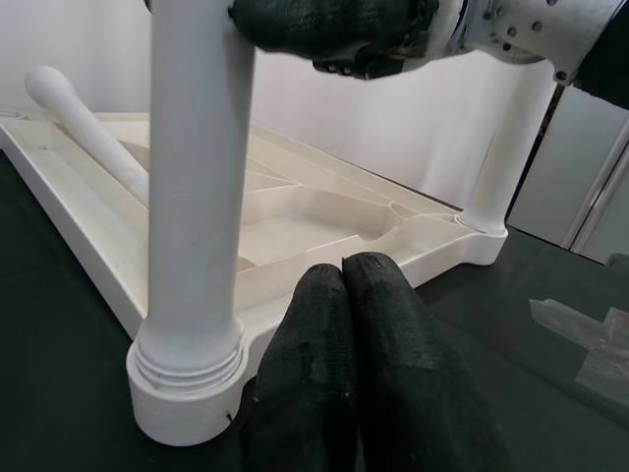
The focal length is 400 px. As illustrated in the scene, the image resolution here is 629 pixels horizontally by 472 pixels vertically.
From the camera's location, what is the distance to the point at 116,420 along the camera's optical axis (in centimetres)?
17.1

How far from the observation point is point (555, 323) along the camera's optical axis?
0.325m

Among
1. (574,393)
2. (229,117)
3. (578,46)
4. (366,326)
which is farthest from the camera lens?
(574,393)

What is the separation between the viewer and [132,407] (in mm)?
178

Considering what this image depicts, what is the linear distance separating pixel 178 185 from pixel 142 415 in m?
0.095

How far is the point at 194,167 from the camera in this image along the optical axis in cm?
12.4

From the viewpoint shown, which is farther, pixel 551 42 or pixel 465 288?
pixel 465 288

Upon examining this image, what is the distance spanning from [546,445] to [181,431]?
18.5 cm

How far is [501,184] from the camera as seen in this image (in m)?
0.362

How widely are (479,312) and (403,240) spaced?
0.086 metres

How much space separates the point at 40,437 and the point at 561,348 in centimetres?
32.1

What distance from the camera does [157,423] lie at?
0.156m

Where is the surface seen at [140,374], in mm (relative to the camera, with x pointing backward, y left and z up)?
(-155, 69, -53)

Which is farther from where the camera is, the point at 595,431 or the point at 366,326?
the point at 595,431

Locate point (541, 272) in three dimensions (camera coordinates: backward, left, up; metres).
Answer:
(-0.405, -0.228, -0.037)

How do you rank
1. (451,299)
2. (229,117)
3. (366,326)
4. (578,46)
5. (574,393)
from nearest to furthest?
(366,326)
(229,117)
(578,46)
(574,393)
(451,299)

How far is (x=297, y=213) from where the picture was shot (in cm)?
39.2

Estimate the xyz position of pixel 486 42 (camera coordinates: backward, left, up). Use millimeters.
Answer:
(-219, -94, 107)

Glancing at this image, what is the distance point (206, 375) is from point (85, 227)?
0.487ft

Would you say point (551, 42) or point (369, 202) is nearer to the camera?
point (551, 42)

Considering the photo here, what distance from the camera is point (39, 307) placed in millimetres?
223

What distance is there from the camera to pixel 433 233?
0.366 metres

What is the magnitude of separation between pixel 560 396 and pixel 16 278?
34.1cm
